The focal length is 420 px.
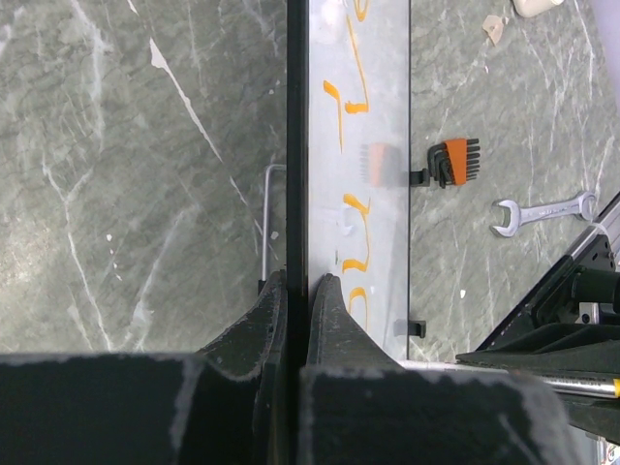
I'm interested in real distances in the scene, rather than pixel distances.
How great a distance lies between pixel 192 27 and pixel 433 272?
32.8 centimetres

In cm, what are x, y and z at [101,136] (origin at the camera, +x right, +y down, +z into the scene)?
(-14.6, -6.8, 29.8)

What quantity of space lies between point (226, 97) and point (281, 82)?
0.052 metres

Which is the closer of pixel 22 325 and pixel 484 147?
pixel 22 325

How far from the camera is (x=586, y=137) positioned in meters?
0.589

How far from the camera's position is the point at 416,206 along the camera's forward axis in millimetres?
437

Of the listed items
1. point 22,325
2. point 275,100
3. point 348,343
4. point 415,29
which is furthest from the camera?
point 415,29

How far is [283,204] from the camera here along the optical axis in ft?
1.206

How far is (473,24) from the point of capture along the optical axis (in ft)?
1.542

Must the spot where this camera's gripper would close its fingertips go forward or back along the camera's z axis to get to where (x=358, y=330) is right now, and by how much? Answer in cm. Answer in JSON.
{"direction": "back", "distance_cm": 5.5}

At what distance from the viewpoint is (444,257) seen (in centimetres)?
45.9

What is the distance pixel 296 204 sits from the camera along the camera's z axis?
0.137 meters

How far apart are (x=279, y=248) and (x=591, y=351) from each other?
0.787 feet

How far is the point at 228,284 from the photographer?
34.5 centimetres

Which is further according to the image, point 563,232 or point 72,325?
point 563,232

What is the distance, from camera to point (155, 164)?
0.315 meters

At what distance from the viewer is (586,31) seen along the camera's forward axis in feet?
1.903

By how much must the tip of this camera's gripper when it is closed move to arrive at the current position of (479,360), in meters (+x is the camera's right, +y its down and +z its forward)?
(0.094, 0.053, 0.077)

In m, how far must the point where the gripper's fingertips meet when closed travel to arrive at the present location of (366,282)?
0.057

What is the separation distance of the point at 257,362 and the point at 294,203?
70 millimetres

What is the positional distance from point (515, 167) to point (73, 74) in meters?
0.476

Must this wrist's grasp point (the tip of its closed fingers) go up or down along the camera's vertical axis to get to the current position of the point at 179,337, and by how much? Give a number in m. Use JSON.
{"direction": "down", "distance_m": 0.063}

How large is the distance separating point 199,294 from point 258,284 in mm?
50

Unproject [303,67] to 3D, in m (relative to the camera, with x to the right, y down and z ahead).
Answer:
(-0.002, -0.055, 0.140)

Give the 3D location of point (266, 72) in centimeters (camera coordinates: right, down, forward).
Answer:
(-3.6, -13.5, 35.4)

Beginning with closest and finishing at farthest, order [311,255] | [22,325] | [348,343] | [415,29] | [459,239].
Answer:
[348,343], [311,255], [22,325], [415,29], [459,239]

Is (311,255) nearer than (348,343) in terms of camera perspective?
No
